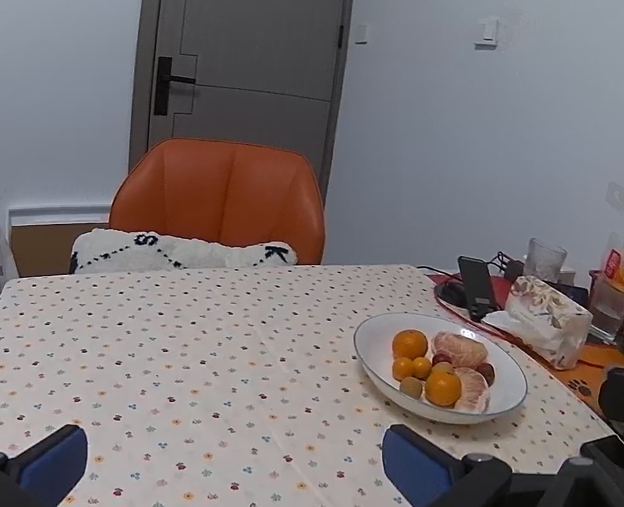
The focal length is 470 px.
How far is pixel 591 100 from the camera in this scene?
0.96 metres

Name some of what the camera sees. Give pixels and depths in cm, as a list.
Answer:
- worktop (179, 351): 47.5 cm
- grey door (248, 24): 172.0 cm
- white cushion (179, 252): 91.9 cm
- orange chair (220, 200): 103.6 cm

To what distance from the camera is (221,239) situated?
1044 mm

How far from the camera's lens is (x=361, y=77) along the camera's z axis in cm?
184.8

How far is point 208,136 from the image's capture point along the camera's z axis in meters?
1.81

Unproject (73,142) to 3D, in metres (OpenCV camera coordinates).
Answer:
(-0.880, -0.448, 1.579)

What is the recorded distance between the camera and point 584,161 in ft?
3.28

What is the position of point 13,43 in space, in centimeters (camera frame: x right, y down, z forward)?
(-103.7, -82.2, 133.9)

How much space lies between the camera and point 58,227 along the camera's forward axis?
1579 millimetres

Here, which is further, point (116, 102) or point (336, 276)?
point (116, 102)

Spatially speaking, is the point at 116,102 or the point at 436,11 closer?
the point at 436,11

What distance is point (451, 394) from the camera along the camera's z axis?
44.3 centimetres

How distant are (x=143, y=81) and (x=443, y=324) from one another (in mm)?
1506

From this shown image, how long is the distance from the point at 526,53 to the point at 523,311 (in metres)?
0.85

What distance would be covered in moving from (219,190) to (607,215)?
91.1 cm

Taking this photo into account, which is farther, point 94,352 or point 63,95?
point 63,95

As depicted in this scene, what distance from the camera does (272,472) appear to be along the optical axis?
336 mm

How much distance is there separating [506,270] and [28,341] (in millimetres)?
903
